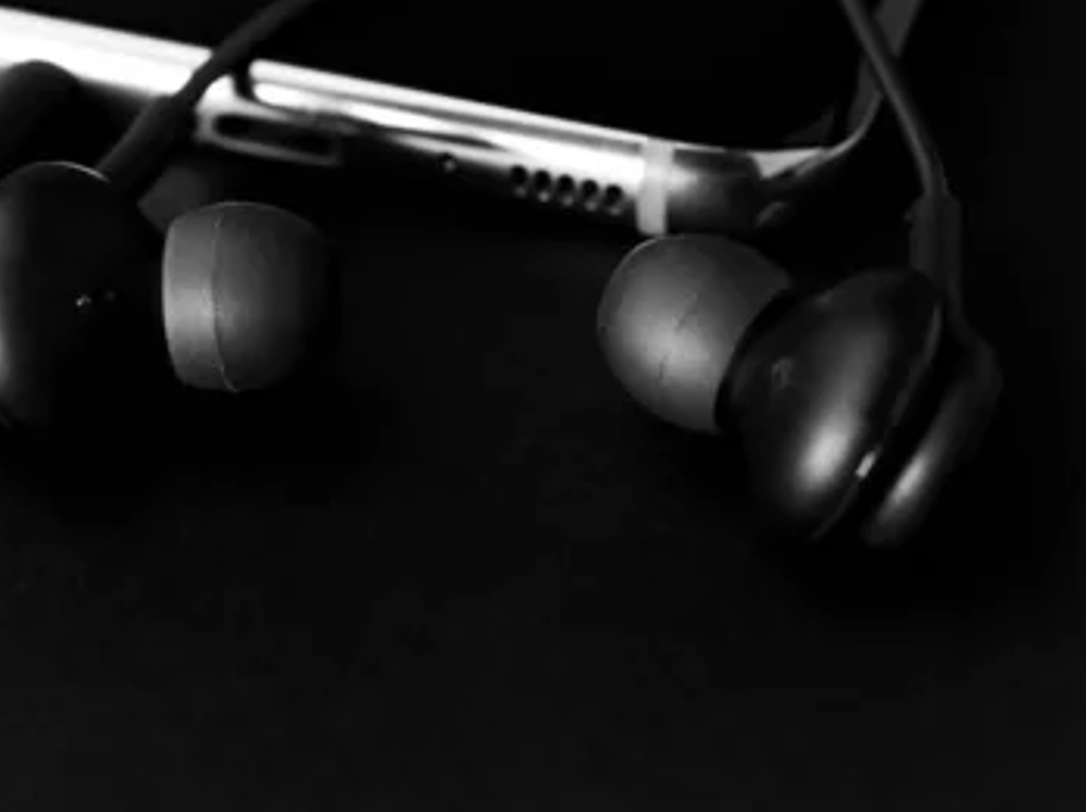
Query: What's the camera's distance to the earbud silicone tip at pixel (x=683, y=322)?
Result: Close to 18.6 centimeters.
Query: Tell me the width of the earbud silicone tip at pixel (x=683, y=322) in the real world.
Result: About 1.1 centimeters across.
